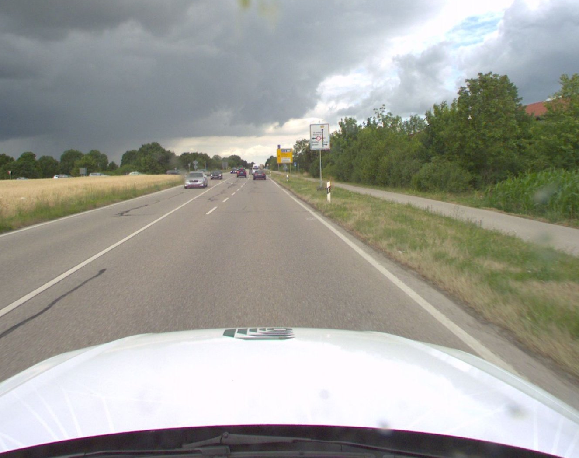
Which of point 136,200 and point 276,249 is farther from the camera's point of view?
point 136,200

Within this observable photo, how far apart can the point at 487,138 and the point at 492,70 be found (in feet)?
12.2

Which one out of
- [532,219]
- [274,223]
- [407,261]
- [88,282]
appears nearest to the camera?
[88,282]

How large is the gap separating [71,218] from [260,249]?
33.1ft

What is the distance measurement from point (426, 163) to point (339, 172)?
24466mm

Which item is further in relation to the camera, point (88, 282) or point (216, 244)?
point (216, 244)

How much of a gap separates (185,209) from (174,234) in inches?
275

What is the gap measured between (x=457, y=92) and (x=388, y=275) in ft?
71.5

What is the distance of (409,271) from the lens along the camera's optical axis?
6418mm

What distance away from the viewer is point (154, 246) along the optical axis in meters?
8.39

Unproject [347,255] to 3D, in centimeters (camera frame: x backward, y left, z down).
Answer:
(-767, -97, 42)

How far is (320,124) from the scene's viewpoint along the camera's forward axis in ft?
87.1

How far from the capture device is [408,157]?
3077cm

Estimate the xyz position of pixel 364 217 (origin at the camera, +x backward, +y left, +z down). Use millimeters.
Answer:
(-11871, -1987, -366)

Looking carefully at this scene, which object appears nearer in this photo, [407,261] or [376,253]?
[407,261]

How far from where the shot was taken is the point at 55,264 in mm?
6892

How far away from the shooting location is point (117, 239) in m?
9.36

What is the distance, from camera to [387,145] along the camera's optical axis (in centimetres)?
3652

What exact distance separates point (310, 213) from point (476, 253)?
8.39 meters

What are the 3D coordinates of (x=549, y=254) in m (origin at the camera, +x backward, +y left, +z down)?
(-7.05, -3.96, 0.34)

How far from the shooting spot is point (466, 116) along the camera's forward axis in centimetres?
2405

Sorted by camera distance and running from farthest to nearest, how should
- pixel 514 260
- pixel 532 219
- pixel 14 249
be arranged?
pixel 532 219, pixel 14 249, pixel 514 260

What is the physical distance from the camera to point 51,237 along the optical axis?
1012 centimetres
